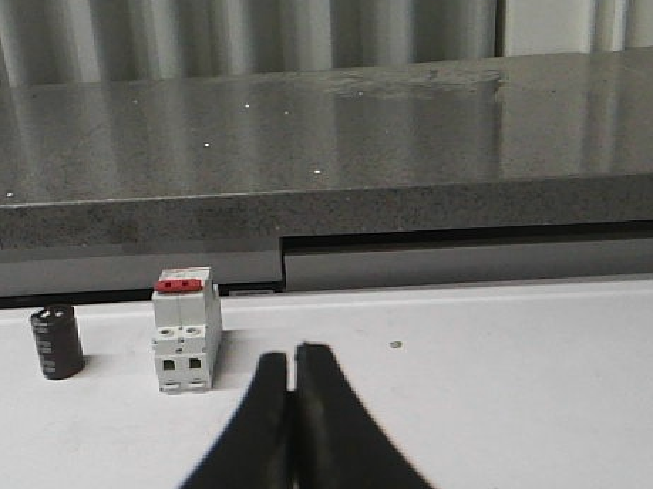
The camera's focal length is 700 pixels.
The z-distance from the camera to point [468, 441] is 42.3 centimetres.
The distance from point [485, 367] to point [420, 33] is 73.1 centimetres.
From the look of it, point [420, 33] is 109.6 centimetres from the camera.
Point [468, 441] and point [596, 442] are 7.2 centimetres apart.
The distance from the camera to point [423, 341] is 52.8 centimetres.
In the real scene, point [322, 20] and point [172, 30] are separated by 23.3 centimetres, point to point.
The photo places point [596, 442] at a depth of 42.0 centimetres.
The photo places point [322, 20] at a depth of 106.5 centimetres.
